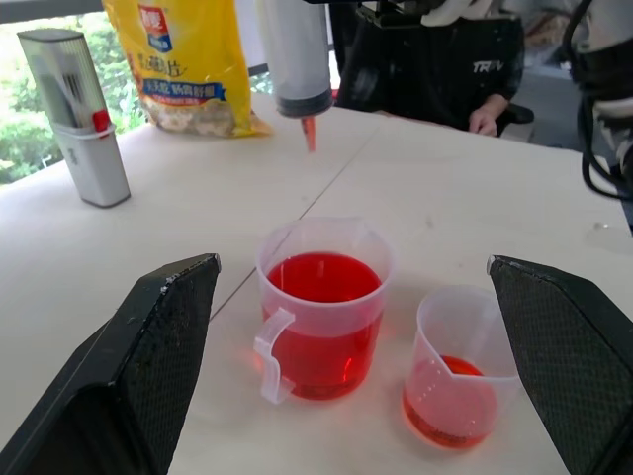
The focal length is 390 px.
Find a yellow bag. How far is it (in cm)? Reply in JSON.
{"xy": [183, 62], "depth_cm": 54.6}
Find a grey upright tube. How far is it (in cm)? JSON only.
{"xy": [78, 118], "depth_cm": 40.6}
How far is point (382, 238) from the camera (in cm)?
27.7
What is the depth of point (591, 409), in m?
0.065
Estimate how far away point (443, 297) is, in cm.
26.5
